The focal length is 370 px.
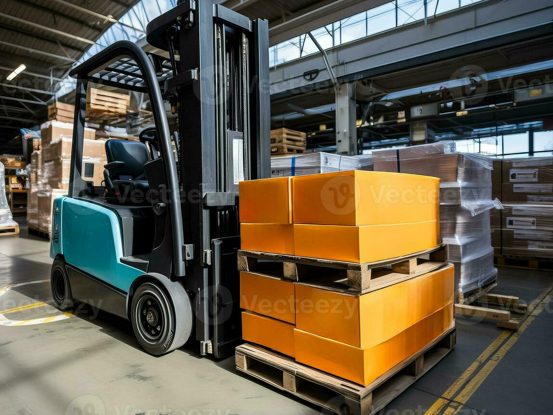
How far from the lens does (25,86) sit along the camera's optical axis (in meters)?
16.6

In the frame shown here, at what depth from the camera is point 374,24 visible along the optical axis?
10288 mm

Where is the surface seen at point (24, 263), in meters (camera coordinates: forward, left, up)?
(6.37, 4.63, -1.03)

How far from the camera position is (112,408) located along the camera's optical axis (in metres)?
2.02

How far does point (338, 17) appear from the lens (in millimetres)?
7990

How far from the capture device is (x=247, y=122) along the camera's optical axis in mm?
3048

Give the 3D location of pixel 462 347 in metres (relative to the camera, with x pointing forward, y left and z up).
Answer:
(3.08, -1.49, -1.13)

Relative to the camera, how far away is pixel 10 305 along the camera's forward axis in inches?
156

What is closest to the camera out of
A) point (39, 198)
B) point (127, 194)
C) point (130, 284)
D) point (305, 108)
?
point (130, 284)

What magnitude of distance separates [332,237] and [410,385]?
3.68ft

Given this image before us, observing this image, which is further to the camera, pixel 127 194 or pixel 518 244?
pixel 518 244

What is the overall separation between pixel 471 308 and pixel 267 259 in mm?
2401

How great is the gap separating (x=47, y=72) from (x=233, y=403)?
1825 centimetres

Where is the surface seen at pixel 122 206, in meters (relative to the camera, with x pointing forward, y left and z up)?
(3.36, 1.46, 0.01)

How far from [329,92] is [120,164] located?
1043 cm

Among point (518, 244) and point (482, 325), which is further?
point (518, 244)

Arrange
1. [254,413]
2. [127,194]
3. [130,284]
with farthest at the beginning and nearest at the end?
[127,194], [130,284], [254,413]

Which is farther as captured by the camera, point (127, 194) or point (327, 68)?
point (327, 68)

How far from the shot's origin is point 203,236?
2.62 metres

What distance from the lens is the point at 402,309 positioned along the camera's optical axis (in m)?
2.29

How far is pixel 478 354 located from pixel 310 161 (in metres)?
2.93

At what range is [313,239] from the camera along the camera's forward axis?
2.21m

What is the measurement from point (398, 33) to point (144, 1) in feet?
24.0
